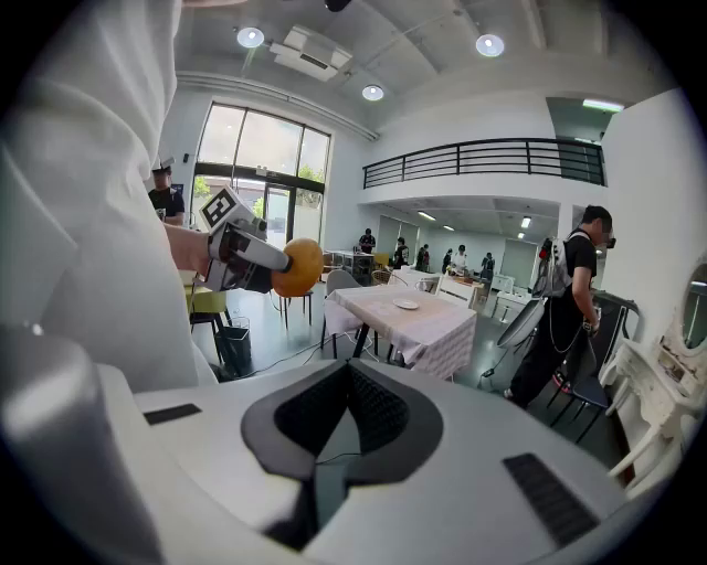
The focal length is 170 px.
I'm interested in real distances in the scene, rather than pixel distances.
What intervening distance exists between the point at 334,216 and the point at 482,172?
3984 mm

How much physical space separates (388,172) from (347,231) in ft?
7.21

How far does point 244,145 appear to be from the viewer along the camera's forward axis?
9.985ft

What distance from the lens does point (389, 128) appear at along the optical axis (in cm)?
420.5

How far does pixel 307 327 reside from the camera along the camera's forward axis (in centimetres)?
208.6

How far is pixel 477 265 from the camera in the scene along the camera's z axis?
5614 mm

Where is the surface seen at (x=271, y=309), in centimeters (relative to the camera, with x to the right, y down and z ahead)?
(-127.5, 46.3, 242.7)

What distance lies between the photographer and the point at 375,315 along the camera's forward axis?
31.72 inches

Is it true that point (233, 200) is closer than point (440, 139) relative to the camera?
Yes

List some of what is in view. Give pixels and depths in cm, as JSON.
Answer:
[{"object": "food", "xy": [297, 267], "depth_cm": 21.3}]

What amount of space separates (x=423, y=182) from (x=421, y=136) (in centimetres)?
150.1

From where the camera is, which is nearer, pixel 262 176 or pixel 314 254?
pixel 314 254

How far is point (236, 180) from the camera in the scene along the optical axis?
3.25 metres

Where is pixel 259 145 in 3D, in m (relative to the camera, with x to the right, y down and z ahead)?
(-2.415, -3.467, 3.253)

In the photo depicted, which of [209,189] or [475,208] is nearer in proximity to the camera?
[209,189]

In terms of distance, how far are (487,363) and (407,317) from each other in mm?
1835

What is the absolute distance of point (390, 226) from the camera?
6.23 meters

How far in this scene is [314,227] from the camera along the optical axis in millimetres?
4870
